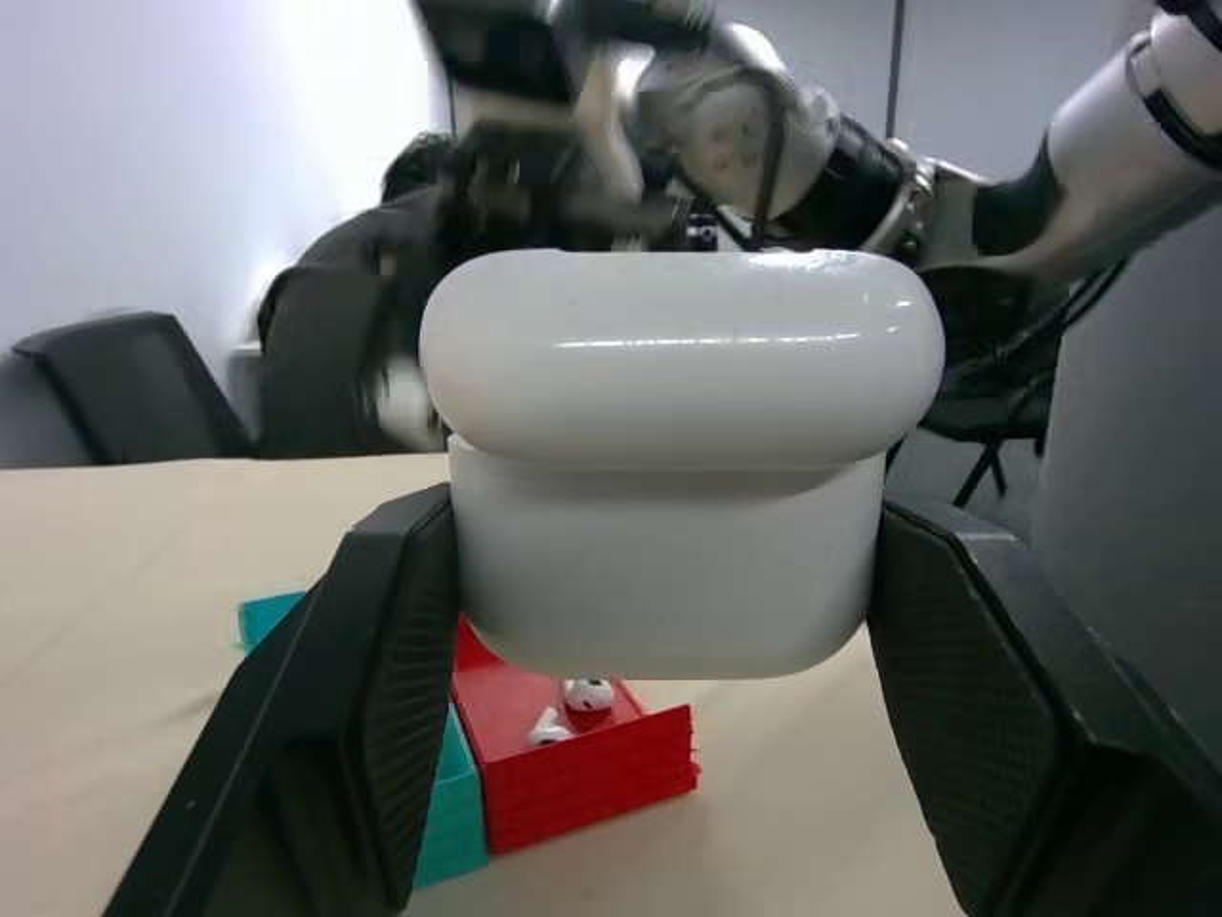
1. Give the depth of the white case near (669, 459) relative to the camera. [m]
0.079 m
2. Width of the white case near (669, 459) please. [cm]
5.0 cm
